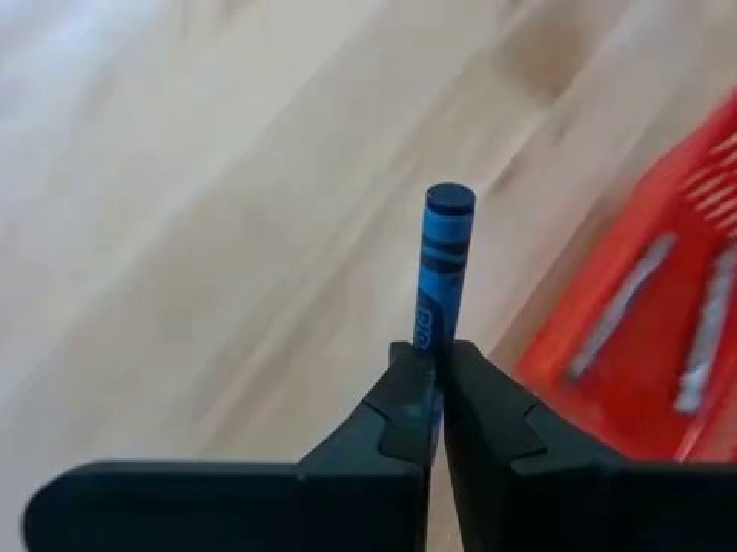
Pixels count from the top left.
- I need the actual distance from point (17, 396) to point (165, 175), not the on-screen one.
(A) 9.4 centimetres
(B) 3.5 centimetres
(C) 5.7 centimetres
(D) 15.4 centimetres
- A
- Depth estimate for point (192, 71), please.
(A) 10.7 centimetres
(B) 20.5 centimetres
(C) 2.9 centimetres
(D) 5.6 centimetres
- B
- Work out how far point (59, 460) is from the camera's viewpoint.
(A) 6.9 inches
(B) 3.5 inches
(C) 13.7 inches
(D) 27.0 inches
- A
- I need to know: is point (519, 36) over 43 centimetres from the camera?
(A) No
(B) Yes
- A
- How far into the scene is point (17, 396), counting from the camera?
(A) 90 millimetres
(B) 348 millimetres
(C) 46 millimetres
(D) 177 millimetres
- D
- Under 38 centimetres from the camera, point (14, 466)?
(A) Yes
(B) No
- A
